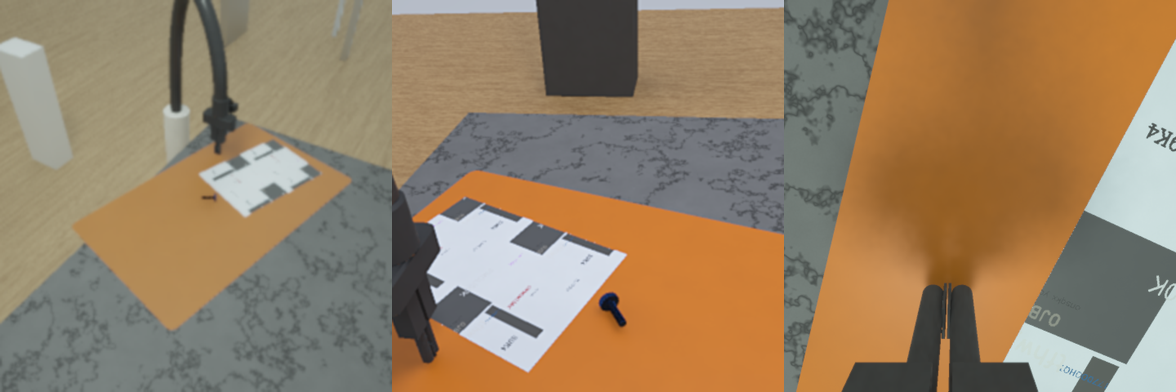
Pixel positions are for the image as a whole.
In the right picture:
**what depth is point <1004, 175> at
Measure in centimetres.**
12.4 centimetres

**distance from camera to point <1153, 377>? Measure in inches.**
5.8 inches

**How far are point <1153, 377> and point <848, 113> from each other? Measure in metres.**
0.187 metres

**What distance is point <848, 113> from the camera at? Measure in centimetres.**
11.5 centimetres

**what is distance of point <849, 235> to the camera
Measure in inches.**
4.8 inches

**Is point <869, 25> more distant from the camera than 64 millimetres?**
Yes

